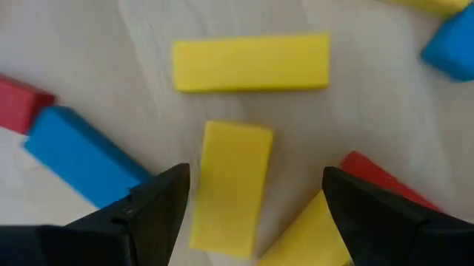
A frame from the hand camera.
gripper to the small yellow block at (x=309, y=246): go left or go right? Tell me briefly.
My answer: right.
